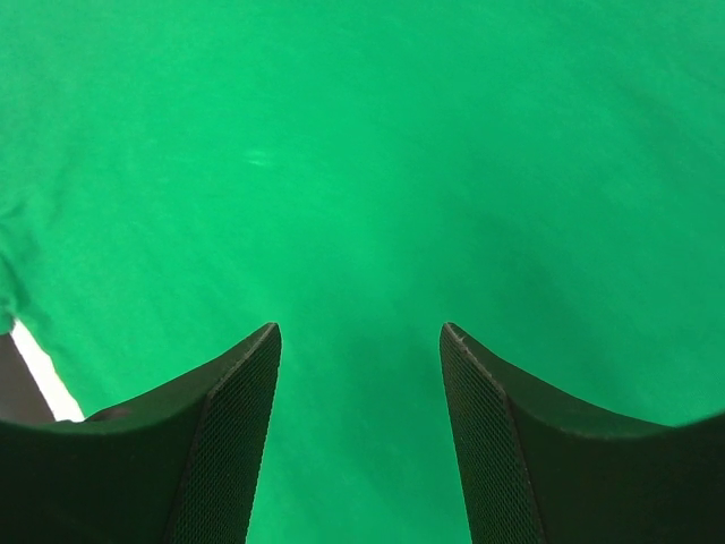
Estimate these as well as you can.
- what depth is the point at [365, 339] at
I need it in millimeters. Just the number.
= 220
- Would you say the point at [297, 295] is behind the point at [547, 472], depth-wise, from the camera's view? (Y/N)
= Y
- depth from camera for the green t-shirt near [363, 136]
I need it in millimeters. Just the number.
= 217
